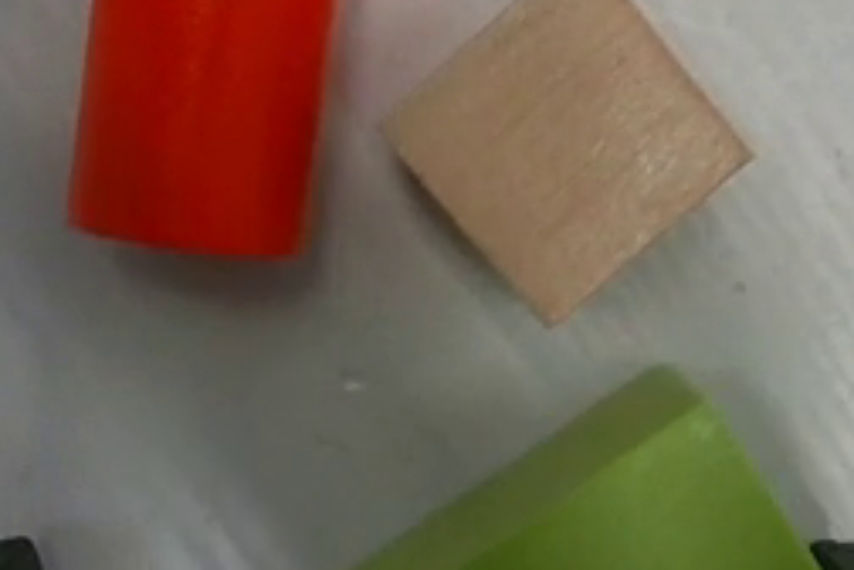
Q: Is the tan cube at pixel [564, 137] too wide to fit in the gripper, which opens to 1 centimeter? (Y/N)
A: Y
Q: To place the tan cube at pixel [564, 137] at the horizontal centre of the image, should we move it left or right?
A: left
